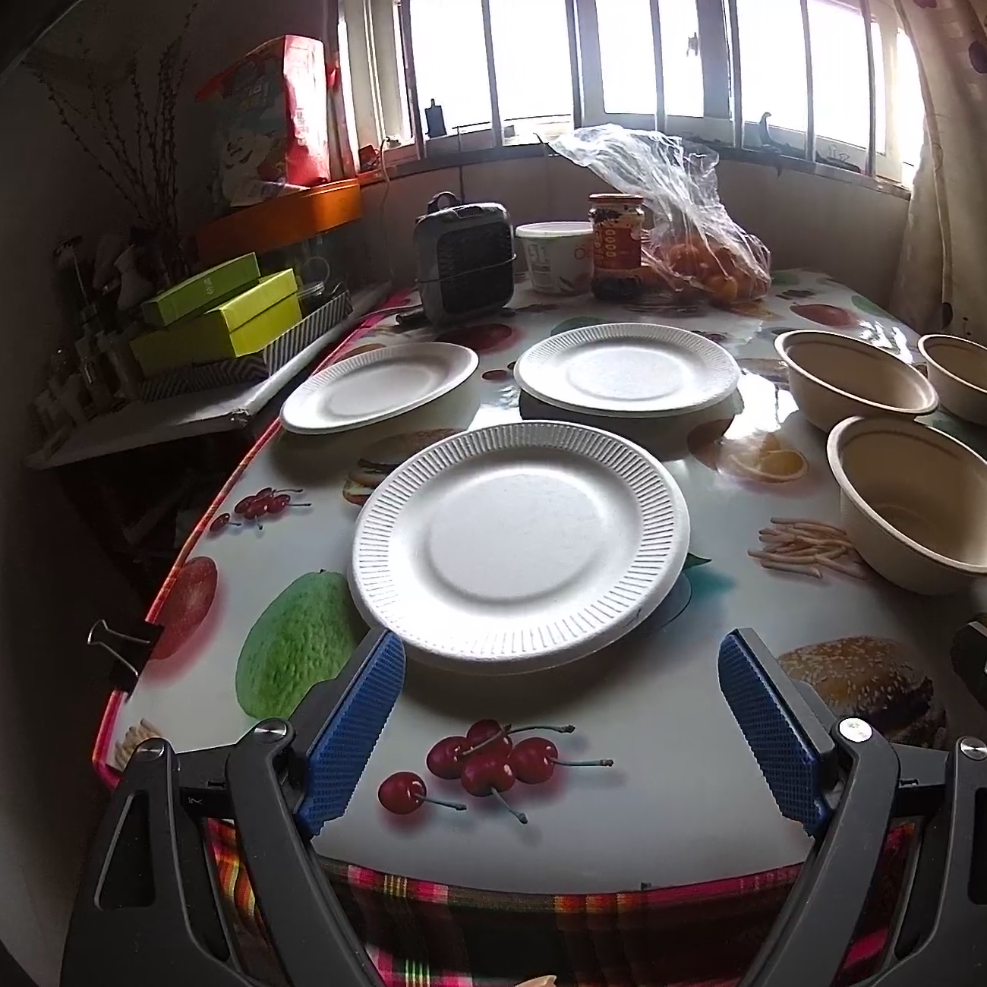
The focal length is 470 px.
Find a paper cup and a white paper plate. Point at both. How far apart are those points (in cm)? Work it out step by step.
Paper cup: at (558, 248), depth ≈ 51.5 cm
White paper plate: at (515, 546), depth ≈ 23.6 cm
Difference in the image plane ≈ 34.3 cm
Depth difference = 51.5 - 23.6 = 27.9 cm
Straight-line distance = √(difference in the image plane² + depth difference²) = √(34.3² + 27.9²) = 44.2 cm
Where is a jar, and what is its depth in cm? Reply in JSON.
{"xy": [617, 217], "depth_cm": 45.6}
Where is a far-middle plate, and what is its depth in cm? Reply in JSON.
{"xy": [621, 368], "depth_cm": 36.9}
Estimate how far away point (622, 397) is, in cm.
32.9
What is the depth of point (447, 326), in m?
0.499
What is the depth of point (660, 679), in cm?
17.7
